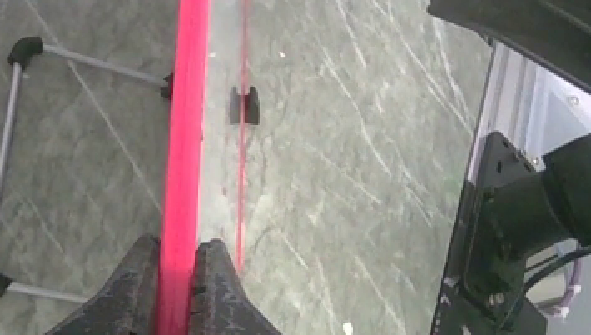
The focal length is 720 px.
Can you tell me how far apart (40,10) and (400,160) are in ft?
1.062

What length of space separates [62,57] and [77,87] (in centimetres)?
2.1

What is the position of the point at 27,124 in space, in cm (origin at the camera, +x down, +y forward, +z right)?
(-2.5, 39.4, -15.3)

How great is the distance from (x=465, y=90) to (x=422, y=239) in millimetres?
205

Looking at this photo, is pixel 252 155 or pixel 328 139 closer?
pixel 252 155

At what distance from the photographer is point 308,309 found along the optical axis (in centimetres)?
48.8

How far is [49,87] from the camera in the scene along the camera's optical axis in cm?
41.3

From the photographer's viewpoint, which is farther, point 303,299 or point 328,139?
point 328,139

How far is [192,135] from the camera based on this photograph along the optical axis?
0.134 metres

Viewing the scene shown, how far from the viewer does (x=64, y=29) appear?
0.435 m

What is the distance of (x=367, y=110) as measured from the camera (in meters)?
0.618

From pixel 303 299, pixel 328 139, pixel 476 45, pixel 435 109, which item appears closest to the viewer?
pixel 303 299

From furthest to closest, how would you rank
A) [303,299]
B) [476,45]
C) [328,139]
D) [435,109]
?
[476,45] > [435,109] > [328,139] > [303,299]

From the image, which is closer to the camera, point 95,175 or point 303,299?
point 95,175

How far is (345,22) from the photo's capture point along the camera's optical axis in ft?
2.121

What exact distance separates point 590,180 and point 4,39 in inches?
17.13

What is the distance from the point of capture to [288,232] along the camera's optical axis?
502mm

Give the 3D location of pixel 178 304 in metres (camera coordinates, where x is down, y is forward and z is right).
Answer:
(0.021, 0.111, -0.018)

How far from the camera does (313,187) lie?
537 mm

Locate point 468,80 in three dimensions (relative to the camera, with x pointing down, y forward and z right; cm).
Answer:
(-8.8, 75.2, 17.2)

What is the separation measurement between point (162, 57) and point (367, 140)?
0.197 m

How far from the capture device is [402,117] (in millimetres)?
648

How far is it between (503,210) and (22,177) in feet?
1.384
